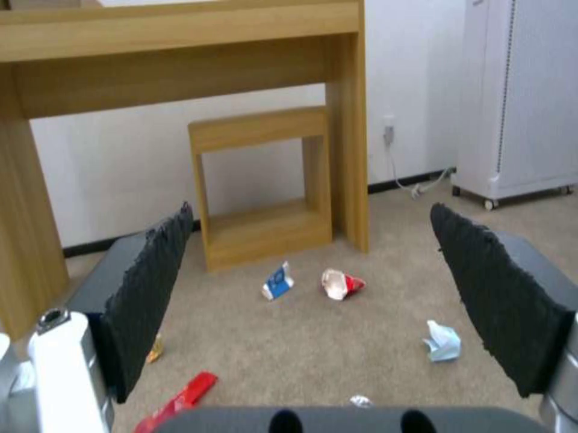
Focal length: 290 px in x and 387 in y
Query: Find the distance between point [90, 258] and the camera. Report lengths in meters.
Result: 1.505 meters
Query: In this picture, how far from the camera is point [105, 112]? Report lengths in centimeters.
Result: 147.5 centimeters
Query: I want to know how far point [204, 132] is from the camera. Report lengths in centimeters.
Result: 115.9 centimeters
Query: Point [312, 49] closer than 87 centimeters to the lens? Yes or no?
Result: no
